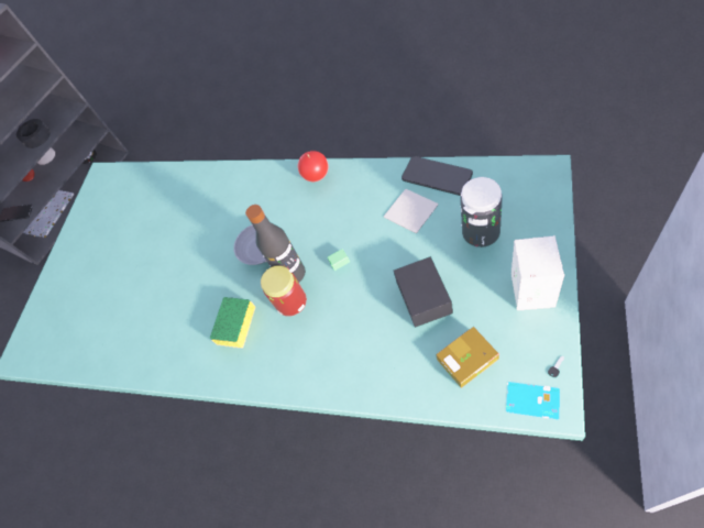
### depth of the bottle @ column 274, row 243
[a] 222mm
[b] 2167mm
[c] 474mm
[d] 1013mm
[d] 1013mm

### Give me the difference in range between point column 123, row 281 and the card @ column 532, row 400, the first being farther.
[a] 309mm
[b] 185mm
[a] 309mm

### Which sits further from the lens, point column 413, row 218 or point column 543, row 299?
[a] point column 543, row 299
[b] point column 413, row 218
[b] point column 413, row 218

### What's the distance from my viewpoint to the tile @ column 410, row 210?
[a] 796mm
[b] 1168mm
[b] 1168mm

### how far away is the phone @ column 437, row 175 from the camera in this shot
[a] 2164mm
[b] 7105mm
[c] 3921mm
[d] 1194mm
[d] 1194mm

### Point column 613, row 340 farther than point column 208, row 301 by?
[a] 502mm
[b] 150mm
[c] 275mm
[a] 502mm

### Point column 535, row 388: less than 2000mm from camera?
[a] No
[b] Yes
[b] Yes

### Depth of point column 585, row 376 from the viewer?
[a] 2487mm
[b] 1628mm
[c] 1066mm
[b] 1628mm

